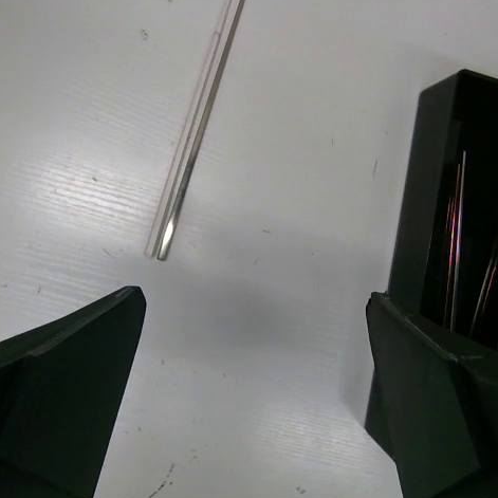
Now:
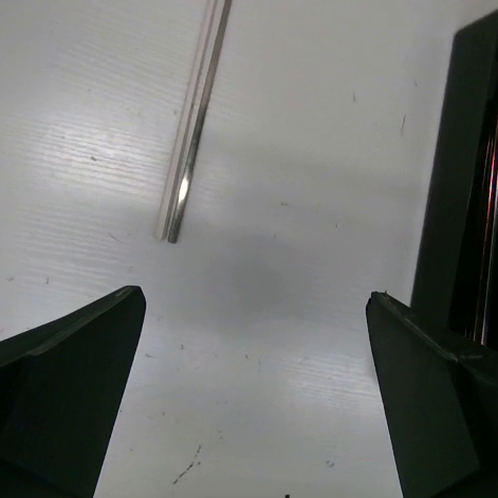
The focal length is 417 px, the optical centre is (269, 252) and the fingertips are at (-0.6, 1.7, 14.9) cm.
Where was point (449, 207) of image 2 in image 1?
[415, 244]
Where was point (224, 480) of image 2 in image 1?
out of view
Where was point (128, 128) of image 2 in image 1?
[129, 154]
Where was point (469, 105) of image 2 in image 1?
[431, 153]
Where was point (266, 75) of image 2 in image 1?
[256, 117]
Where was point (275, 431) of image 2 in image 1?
[248, 453]
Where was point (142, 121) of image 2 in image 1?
[141, 148]
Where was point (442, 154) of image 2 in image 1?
[409, 197]
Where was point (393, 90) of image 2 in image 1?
[367, 137]
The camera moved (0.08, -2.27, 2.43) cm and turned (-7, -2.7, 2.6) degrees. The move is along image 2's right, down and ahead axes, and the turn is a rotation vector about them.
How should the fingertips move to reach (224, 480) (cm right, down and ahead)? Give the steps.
Same point in image 1: out of view, so can't triangulate
Depth ≈ 35.0 cm
Right of the camera ≈ -3.8 cm
Down from the camera ≈ 19.4 cm
From the fingertips = (right, down, depth) − fingertips = (-3.8, 19.4, 35.0) − (-0.6, 1.7, 14.9) = (-3.2, 17.7, 20.1) cm
Would closing now pinch that exact spot? no
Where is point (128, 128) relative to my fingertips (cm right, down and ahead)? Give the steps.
Same point in image 1: (129, 154)
Lens distortion: small
Corrected for the turn = (129, 154) rotated by (7, 2.7, -2.6) degrees = (140, 107)
Parallax in y = 107 − 128 = -21 px
Pixels from centre = 107 − 252 = -145 px
Depth = (focal length × move down − pixels from centre × move ahead) / parallax = (417 × (-2.27) − (-145) × 2.43) / (-21) = (-946.59 − (-352.35)) / (-21) = -594.24 / (-21) = 28.3 cm
Right of the camera = (x − centre x) × depth / focal length = (128 − 269) × 28.3 / 417 = -9.6 cm
Down from the camera = (y − centre y) × depth / focal length = (128 − 252) × 28.3 / 417 = -8.4 cm
From the fingertips = (right, down, depth) − fingertips = (-9.6, -8.4, 28.3) − (-0.6, 1.7, 14.9) = (-9.0, -10.1, 13.4) cm
Would closing now pinch that exact spot? no
